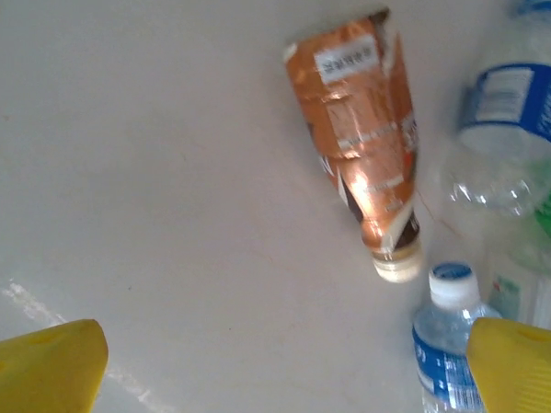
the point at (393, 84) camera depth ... 173 mm
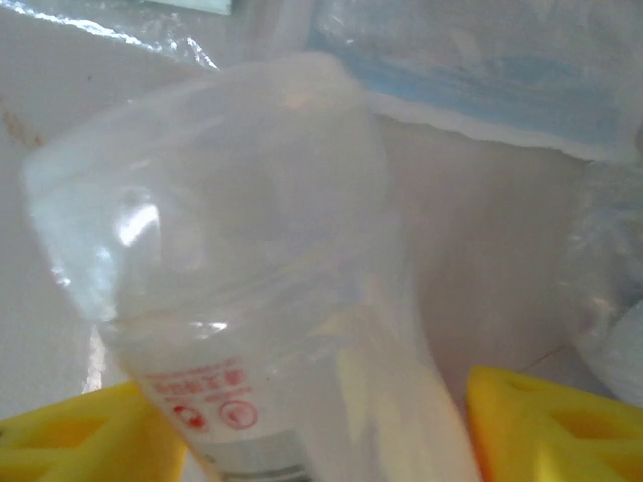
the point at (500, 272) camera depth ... 110 mm
